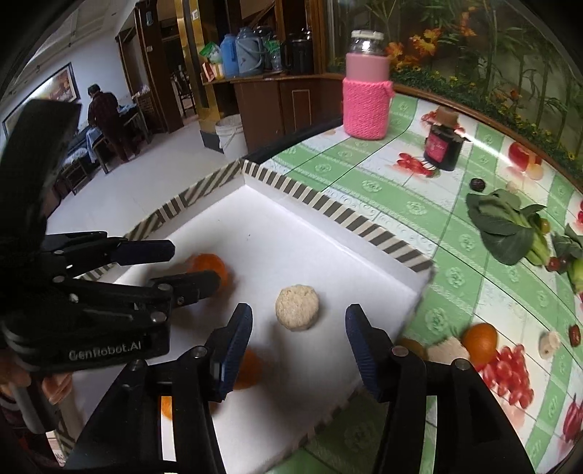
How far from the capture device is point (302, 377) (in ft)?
0.414

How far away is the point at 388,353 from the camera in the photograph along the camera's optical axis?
7.4cm

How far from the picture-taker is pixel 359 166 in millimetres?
272

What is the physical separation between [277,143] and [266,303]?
0.818 feet

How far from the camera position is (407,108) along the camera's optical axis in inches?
14.15

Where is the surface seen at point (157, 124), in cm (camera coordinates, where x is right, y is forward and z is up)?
(-226.4, 268.9, 204.3)

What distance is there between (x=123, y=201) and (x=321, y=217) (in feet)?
7.517

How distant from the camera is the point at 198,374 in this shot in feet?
0.203

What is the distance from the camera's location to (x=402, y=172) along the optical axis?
0.261 metres

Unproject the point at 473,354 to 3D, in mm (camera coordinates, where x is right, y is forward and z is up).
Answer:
(118, 103, -70)

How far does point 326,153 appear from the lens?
0.298 metres

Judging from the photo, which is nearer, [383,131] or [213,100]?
[383,131]

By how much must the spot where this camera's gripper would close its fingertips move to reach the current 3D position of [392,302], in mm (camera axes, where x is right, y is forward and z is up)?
(69, 23, -2)

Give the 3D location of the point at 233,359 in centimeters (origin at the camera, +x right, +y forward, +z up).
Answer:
(-2.5, 7.8, -4.3)

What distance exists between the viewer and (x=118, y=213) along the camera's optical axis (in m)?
1.543

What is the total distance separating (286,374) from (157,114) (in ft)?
12.817

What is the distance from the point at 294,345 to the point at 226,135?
1.831 m

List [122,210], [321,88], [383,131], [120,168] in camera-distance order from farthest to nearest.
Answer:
1. [120,168]
2. [122,210]
3. [321,88]
4. [383,131]

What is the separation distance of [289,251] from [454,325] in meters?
0.151

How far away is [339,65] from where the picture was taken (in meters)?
0.918

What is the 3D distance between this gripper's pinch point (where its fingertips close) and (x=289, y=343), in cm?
2.9

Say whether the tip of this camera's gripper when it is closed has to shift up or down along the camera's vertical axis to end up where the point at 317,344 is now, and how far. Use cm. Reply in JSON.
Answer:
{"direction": "down", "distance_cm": 2.6}

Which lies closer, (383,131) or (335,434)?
(335,434)

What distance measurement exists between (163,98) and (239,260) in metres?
3.688

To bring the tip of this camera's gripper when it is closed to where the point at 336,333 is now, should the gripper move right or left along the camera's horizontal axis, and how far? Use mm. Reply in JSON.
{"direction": "right", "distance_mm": 25}

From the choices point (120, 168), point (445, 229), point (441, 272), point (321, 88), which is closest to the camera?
point (441, 272)
